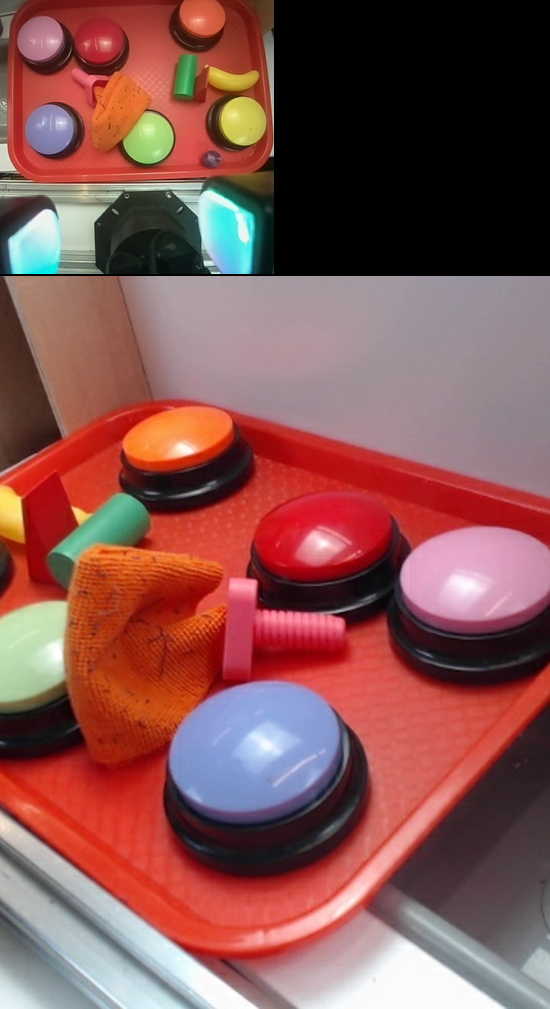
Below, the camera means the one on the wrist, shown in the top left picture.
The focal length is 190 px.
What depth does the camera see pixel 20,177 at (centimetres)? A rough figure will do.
The depth of pixel 20,177 is 29 centimetres.

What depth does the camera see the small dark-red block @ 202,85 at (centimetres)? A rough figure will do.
The depth of the small dark-red block @ 202,85 is 26 centimetres.

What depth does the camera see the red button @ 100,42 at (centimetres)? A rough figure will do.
The depth of the red button @ 100,42 is 26 centimetres.

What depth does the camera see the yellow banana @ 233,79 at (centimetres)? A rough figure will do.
The depth of the yellow banana @ 233,79 is 28 centimetres.

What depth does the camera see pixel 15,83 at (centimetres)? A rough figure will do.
The depth of pixel 15,83 is 28 centimetres.

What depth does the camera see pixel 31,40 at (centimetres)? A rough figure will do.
The depth of pixel 31,40 is 26 centimetres.

